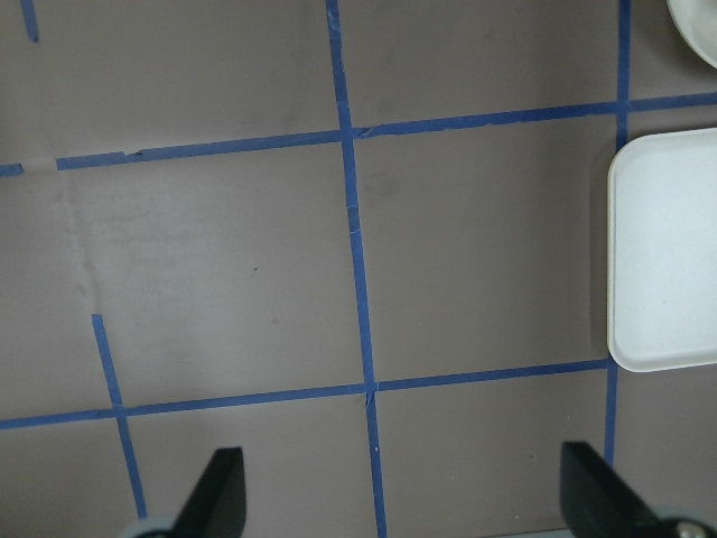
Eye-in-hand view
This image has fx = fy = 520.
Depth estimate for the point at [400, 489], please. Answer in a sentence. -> Its depth is about 535 mm.
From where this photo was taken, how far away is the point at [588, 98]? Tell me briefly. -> Close to 439 mm.
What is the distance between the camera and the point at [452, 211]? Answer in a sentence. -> That's 462 mm.
